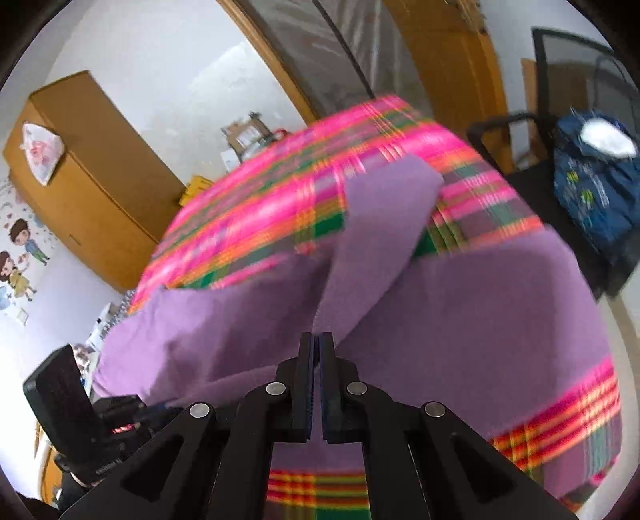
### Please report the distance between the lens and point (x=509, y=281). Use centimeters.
13.1 cm

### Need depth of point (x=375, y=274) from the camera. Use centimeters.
18.0 cm

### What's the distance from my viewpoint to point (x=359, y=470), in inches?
4.5 in

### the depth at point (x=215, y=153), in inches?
53.4 in

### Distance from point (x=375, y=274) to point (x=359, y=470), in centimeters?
13.7 cm

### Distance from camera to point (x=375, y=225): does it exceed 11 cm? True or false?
true

